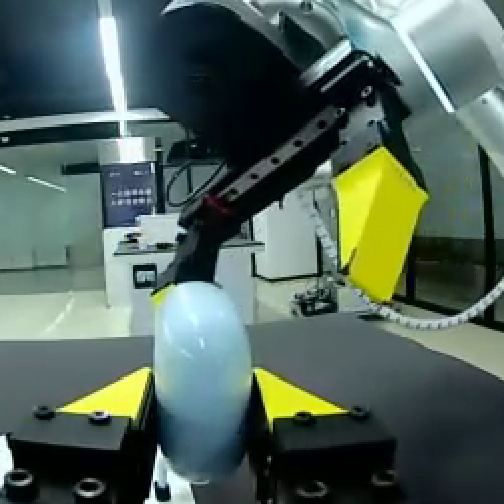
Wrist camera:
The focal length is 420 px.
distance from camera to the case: 97 mm.
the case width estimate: 25 mm.
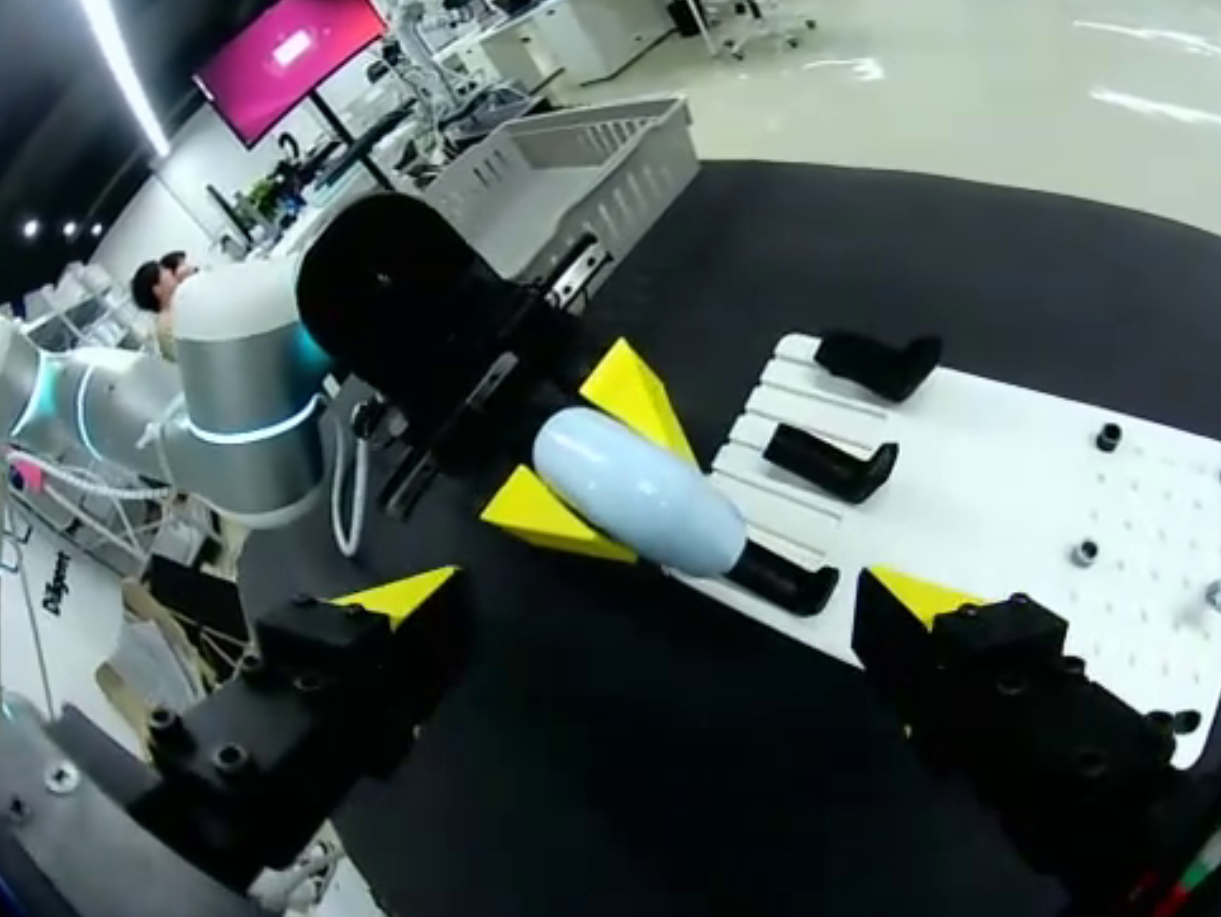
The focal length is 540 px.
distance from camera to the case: 115 mm.
